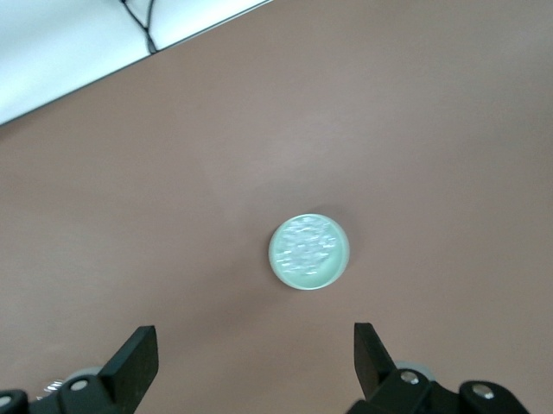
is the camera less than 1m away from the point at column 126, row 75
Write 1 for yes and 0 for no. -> 1
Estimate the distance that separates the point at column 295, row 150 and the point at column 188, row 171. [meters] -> ~0.205m
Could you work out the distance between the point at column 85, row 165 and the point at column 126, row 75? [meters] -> ~0.185m
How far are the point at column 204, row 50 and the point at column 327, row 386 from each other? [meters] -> ~0.690m
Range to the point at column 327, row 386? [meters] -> ~0.655m
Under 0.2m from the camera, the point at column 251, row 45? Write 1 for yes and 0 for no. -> 0
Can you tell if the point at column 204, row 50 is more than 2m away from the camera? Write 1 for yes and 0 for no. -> 0
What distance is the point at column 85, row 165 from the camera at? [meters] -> ~0.623m
